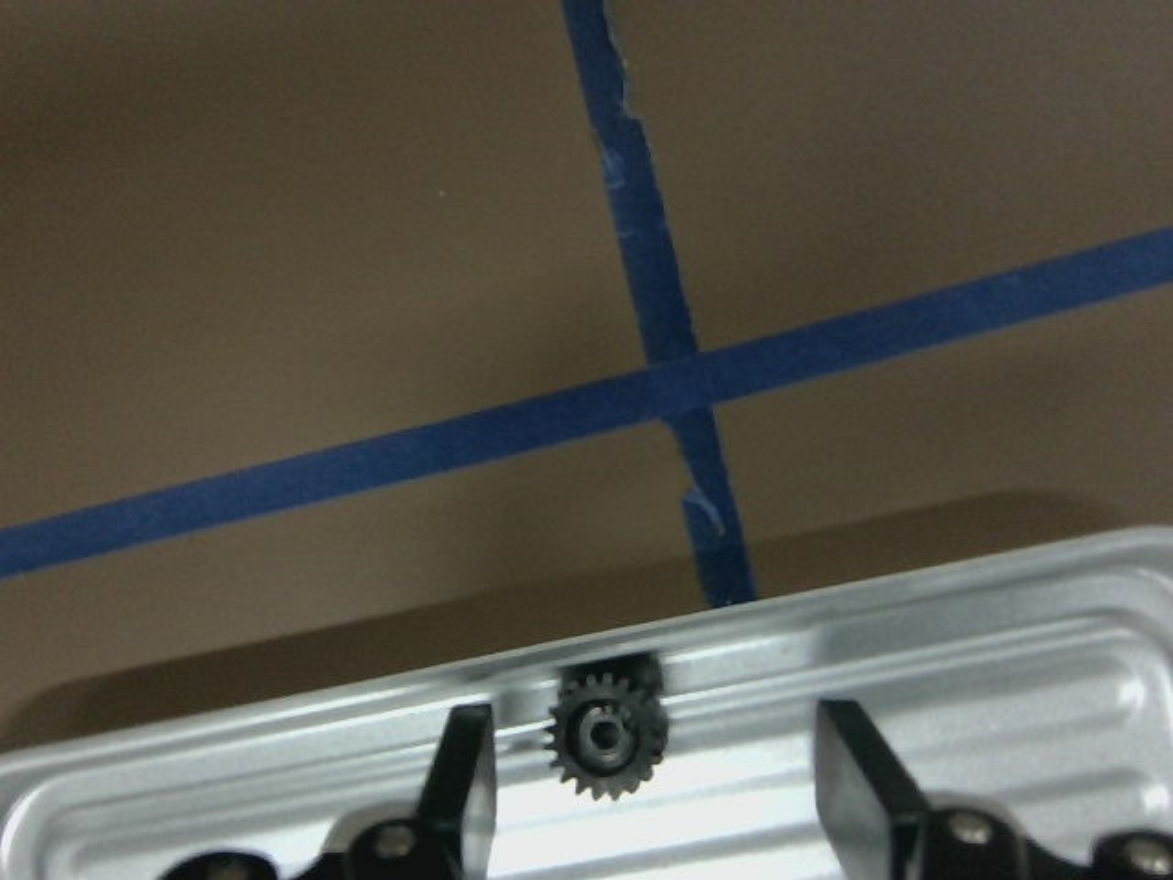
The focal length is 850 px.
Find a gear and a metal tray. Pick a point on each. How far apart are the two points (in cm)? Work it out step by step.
Gear: pixel (609, 728), depth ≈ 15.3 cm
Metal tray: pixel (1012, 673), depth ≈ 15.5 cm
Offset in the image plane ≈ 7.4 cm
Depth offset = 15.5 - 15.3 = 0.2 cm
Distance = √(offset in the image plane² + depth offset²) = √(7.4² + 0.2²) = 7.4 cm
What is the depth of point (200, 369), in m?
0.174
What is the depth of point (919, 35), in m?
0.161
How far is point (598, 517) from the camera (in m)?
0.165
